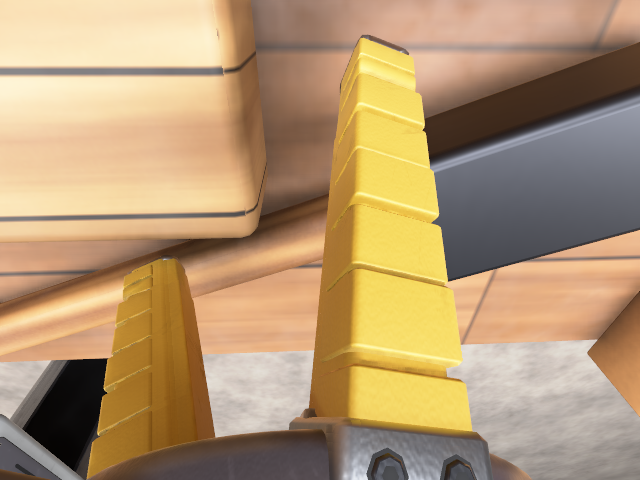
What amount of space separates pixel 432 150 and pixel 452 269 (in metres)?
0.06

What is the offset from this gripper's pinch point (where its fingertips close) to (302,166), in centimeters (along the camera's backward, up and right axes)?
(-3.5, 4.0, -0.4)

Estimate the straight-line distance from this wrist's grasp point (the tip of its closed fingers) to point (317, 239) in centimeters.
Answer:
2.9

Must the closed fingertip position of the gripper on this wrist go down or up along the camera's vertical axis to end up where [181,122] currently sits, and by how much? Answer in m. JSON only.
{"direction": "up", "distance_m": 0.037}

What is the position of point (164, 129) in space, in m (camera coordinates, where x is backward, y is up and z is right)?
(-0.103, 0.036, -0.051)

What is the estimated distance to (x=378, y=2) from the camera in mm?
134

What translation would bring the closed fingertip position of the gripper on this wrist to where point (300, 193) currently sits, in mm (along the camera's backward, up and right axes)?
(-45, 26, -6)

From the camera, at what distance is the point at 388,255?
50 mm

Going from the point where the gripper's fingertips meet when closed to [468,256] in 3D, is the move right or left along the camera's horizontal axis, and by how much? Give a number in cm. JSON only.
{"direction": "right", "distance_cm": 7.9}

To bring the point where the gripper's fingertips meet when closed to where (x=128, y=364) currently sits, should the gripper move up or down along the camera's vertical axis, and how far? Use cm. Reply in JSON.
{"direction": "down", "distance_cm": 3.9}

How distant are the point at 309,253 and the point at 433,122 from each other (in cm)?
9.1

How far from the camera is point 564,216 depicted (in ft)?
0.47

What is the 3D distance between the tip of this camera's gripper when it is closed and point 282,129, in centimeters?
6.2

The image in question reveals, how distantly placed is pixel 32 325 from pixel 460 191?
0.26 m

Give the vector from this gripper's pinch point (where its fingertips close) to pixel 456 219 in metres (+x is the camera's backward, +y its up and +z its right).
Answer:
(-0.001, 0.008, 0.067)

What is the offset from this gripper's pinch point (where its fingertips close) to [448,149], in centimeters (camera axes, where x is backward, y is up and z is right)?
(1.4, 3.6, 5.8)

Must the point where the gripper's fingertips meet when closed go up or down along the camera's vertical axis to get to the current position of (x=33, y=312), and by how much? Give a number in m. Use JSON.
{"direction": "down", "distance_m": 0.046}

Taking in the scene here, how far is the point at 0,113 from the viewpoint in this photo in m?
0.10

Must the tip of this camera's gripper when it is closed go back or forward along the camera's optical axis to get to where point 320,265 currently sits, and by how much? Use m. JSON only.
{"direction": "forward", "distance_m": 0.079}

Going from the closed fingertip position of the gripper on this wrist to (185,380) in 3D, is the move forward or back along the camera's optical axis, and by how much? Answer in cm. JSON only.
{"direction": "back", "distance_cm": 5.3}
